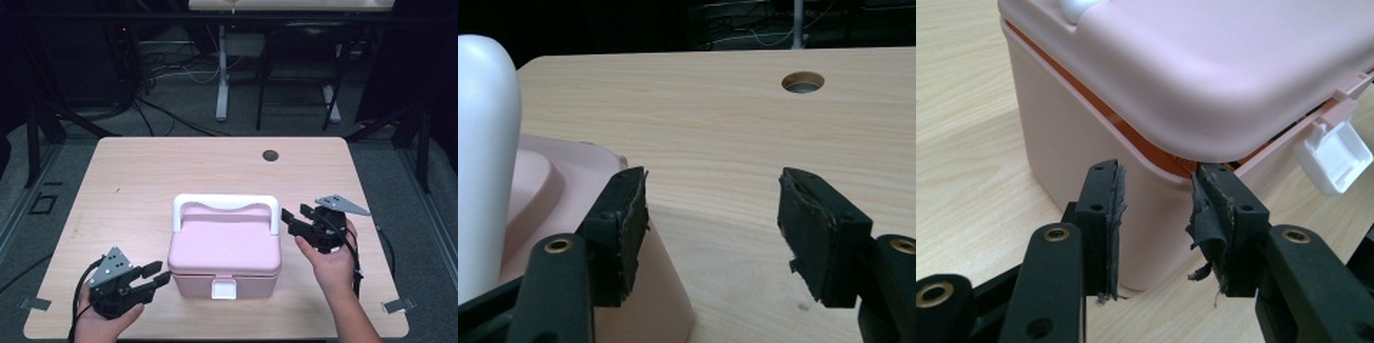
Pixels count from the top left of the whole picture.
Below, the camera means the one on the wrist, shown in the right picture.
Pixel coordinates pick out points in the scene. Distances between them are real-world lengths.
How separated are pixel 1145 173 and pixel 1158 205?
0.77 inches

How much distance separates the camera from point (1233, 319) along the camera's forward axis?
21.0 cm

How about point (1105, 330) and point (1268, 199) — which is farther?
point (1268, 199)

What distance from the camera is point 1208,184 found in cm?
9.2

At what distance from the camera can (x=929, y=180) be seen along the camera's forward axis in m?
0.234

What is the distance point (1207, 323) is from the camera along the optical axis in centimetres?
20.5

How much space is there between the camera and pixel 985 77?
0.326m

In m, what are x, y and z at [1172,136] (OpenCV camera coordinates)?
(0.008, -0.011, 0.094)

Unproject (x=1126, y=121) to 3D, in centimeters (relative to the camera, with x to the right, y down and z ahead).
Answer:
(-0.6, -1.7, 10.7)

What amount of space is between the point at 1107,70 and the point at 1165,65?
0.023m

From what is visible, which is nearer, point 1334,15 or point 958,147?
point 1334,15

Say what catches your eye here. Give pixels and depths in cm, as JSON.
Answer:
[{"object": "lid", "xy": [1185, 65], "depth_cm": 8.8}, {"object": "latch", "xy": [1334, 153], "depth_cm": 18.3}]

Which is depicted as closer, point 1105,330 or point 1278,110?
point 1278,110

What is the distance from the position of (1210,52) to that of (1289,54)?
0.114 feet

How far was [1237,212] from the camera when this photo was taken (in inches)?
2.98

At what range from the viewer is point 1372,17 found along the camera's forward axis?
0.162 m

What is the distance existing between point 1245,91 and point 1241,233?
49 mm

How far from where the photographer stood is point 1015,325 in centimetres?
4.7
